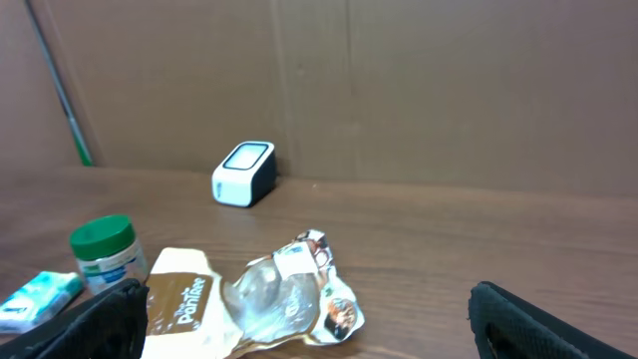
Question: how far ahead of the gripper tips is the jar along its axis
Answer in inches. Answer in a sentence.
Answer: The fingertips would come level with the jar after a forward move of 9.0in.

Question: Say whether the arm needs to shift left or right to align with the snack packet located at 220,319. Answer in a sentence.
Answer: For alignment with the snack packet located at 220,319, the direction of travel is left.

Question: Left or right of the gripper: the jar? Tell me briefly.
Answer: The jar lies to the gripper's left.

Question: Which vertical adjustment, up or down in the camera picture, aims the jaws straight at the snack packet located at 220,319? Answer in a sentence.
Answer: Pointing the TCP at the snack packet located at 220,319 means moving it in the image down.

Question: Ignoring left-right and up-down, how far ahead of the fingers along the gripper's axis is the snack packet located at 220,319? Answer in inches. Answer in a sentence.
Answer: Ignoring sideways offset, the snack packet located at 220,319 is ahead of the fingertips along the tool axis by 5.8in.

